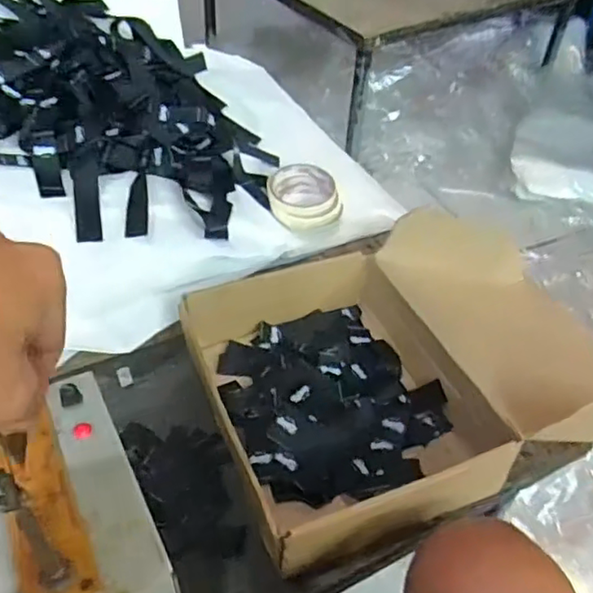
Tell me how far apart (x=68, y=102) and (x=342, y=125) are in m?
0.862

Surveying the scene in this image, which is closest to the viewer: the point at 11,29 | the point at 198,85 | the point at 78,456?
the point at 78,456

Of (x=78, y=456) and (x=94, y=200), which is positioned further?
(x=94, y=200)

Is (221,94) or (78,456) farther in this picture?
(221,94)

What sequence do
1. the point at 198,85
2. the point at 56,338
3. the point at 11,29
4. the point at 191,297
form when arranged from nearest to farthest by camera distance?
the point at 56,338
the point at 191,297
the point at 11,29
the point at 198,85

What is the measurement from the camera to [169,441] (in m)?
0.563

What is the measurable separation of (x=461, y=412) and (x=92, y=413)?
31.8 centimetres

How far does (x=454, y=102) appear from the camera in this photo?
1.438 metres

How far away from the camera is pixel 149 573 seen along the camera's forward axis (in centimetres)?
35.1

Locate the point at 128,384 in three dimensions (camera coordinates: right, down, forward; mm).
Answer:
(-167, 88, 615)

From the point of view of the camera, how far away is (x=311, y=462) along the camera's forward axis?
0.534 meters

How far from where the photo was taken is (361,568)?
48.9 cm

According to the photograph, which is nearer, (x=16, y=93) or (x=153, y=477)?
(x=153, y=477)

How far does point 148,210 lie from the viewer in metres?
0.642

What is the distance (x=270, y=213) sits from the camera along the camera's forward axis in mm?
751

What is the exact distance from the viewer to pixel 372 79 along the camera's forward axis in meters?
1.414

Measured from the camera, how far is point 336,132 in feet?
4.873

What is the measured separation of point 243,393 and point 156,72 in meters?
0.467

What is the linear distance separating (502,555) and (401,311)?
27.2cm

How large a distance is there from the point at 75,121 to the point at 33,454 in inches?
16.22

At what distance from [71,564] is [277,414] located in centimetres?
24.8

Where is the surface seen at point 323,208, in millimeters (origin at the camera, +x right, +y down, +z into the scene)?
(34, -109, 766)

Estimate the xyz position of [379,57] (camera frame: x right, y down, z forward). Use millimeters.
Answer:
(226, -652, 1692)
